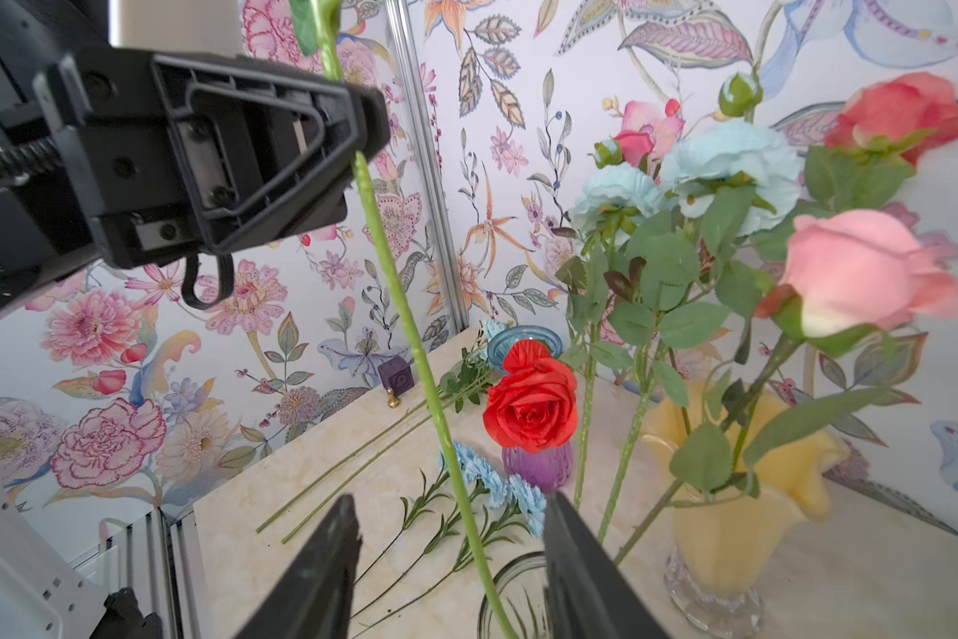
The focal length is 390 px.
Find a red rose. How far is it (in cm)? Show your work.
Pixel: (533, 405)
Edges: (492, 387), (575, 407)
Span in pixels = √((575 − 492)² + (407 − 387)²) = 85 px
Real span ≈ 6.8 cm
Distance = focal length × real span / span in pixels = 390 × 6.8 / 85 = 31.2 cm
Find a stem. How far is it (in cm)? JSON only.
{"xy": [595, 328], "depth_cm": 31.0}
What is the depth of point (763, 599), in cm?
42.6
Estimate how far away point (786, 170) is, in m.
0.25
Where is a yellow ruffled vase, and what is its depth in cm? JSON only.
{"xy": [727, 536], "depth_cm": 33.7}
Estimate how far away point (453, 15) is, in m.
0.72
